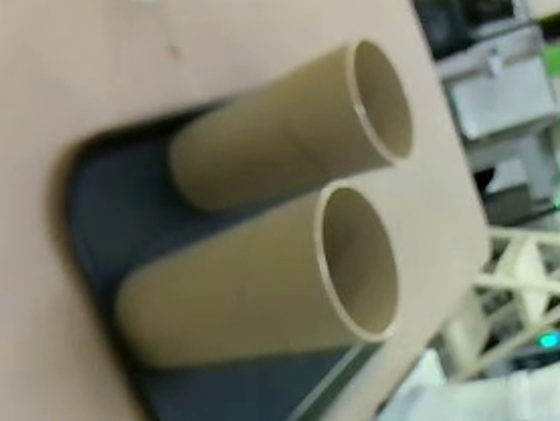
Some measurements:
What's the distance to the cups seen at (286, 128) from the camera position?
45.8 centimetres

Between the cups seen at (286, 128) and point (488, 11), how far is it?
286.6 centimetres

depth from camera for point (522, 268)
209.0 centimetres

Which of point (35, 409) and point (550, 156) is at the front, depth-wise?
Point (35, 409)

